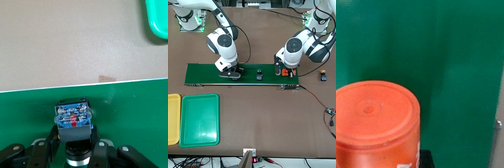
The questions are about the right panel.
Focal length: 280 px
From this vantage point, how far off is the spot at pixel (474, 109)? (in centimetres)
about 20.2 centimetres
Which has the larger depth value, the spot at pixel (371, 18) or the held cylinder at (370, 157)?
the spot at pixel (371, 18)
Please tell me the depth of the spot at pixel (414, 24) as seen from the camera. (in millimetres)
about 176 millimetres
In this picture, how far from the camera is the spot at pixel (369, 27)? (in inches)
about 6.8 inches
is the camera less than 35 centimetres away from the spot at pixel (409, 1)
yes
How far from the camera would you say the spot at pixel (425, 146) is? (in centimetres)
about 21.0 centimetres
